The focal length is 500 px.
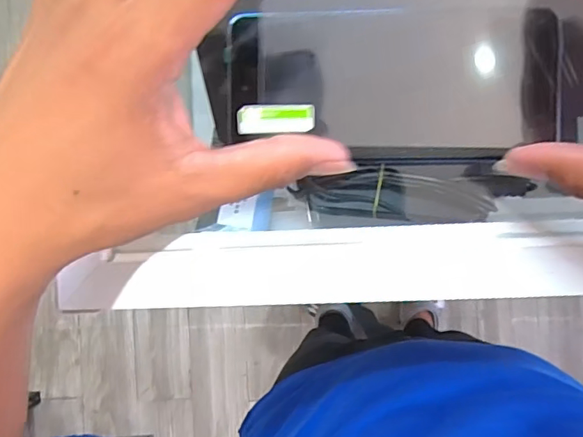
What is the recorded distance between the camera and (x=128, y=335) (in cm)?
134.0

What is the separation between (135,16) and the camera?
0.156 metres

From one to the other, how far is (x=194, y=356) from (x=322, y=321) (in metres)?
0.384

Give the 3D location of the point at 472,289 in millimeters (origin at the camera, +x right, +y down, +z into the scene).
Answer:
(99, 39, 272)

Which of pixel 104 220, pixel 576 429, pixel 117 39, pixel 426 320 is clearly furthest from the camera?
pixel 426 320

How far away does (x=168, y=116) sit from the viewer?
0.174 meters

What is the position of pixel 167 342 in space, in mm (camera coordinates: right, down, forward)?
(-333, 335, 1335)

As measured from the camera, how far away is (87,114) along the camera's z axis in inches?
6.33

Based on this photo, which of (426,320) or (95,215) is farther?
(426,320)

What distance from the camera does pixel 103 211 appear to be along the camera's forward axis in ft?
0.576

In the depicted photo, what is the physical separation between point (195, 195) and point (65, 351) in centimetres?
135.6

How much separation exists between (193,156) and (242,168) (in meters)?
0.019

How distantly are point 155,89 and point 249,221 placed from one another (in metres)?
0.335

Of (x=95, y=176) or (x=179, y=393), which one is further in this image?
(x=179, y=393)

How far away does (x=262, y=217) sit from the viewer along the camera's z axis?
0.500 m

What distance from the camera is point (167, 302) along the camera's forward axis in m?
0.268

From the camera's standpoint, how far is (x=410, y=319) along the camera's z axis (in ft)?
3.968

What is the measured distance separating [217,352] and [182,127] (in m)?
1.224

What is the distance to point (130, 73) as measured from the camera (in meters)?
0.158

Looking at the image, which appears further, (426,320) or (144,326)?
(144,326)

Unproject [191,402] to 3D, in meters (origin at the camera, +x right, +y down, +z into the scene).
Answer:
(-0.270, 0.498, 1.338)

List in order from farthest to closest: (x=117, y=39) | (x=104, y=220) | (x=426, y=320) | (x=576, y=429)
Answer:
(x=426, y=320) → (x=576, y=429) → (x=104, y=220) → (x=117, y=39)

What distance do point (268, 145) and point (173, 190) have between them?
0.129 ft
